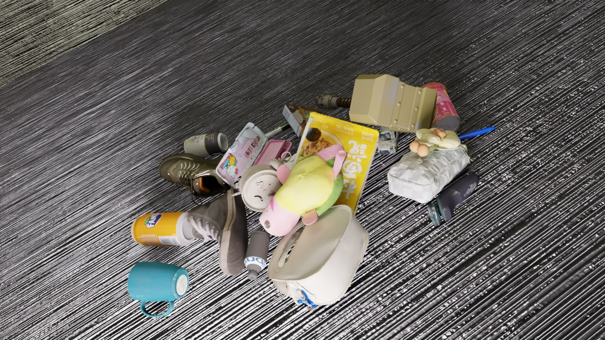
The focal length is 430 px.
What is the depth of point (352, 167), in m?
0.915
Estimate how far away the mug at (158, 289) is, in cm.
91.2
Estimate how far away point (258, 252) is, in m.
0.885
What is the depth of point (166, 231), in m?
0.994
